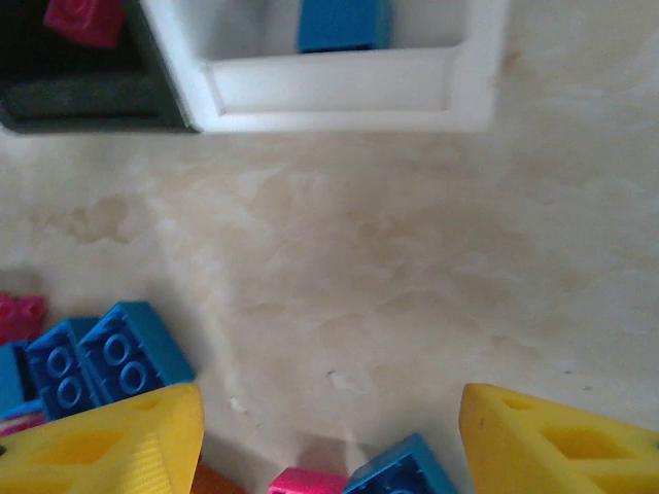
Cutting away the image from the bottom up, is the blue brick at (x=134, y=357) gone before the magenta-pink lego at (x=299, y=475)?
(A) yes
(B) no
(B)
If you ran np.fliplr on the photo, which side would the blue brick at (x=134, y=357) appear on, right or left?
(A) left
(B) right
(B)
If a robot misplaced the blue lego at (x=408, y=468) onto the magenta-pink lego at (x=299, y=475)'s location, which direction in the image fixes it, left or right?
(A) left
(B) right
(B)
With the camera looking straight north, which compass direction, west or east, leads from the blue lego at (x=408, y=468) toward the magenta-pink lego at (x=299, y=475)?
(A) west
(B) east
(A)
